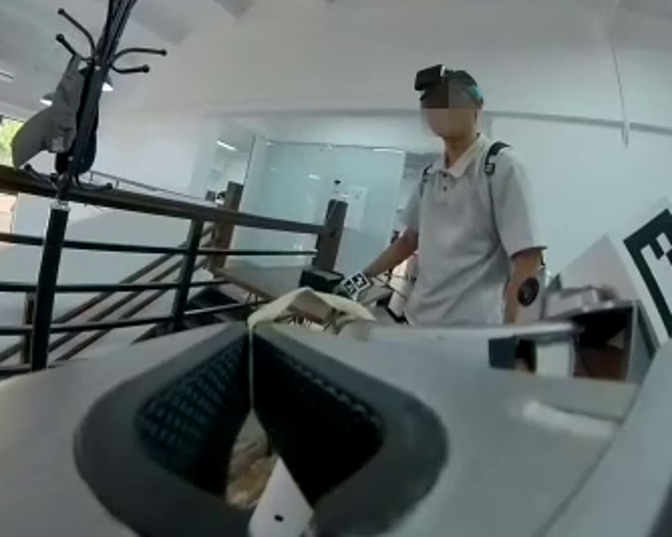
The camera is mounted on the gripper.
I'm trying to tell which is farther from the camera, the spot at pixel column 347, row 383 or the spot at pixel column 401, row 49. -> The spot at pixel column 401, row 49
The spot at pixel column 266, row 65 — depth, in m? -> Approximately 3.02 metres
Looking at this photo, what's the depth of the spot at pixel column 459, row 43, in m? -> Approximately 2.30 metres
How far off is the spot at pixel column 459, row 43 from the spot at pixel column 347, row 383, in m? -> Approximately 3.20 metres
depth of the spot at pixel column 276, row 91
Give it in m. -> Approximately 3.03 metres
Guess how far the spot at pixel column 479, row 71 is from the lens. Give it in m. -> Approximately 2.29 metres
